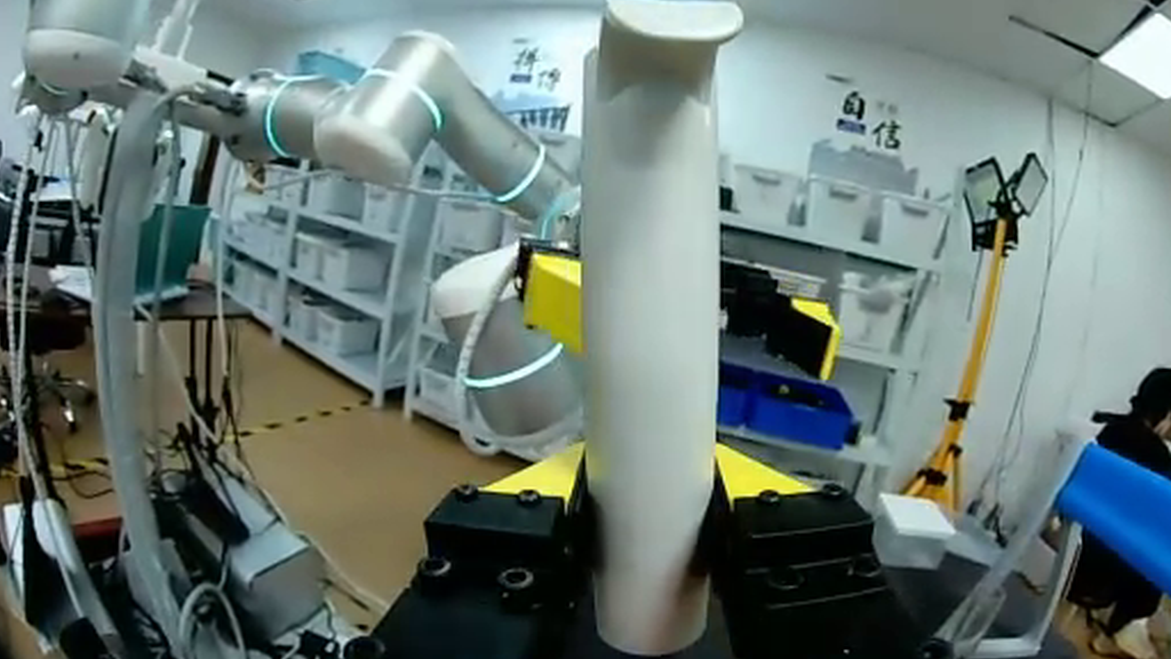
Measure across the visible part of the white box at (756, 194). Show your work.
Actual span ≈ 25.5 cm
Opposite edges: (735, 190), (793, 201)
Apparent span = √((793 − 735)² + (201 − 190)²) = 59 px
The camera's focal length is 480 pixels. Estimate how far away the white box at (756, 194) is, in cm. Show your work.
Distance = focal length × actual span ÷ apparent span = 480 × 25.5 ÷ 59 = 207.5 cm
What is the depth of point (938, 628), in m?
0.375
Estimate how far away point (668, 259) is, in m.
0.080
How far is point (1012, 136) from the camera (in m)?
2.101
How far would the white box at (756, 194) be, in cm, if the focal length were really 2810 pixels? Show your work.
Distance = focal length × actual span ÷ apparent span = 2810 × 25.5 ÷ 59 = 1214.5 cm
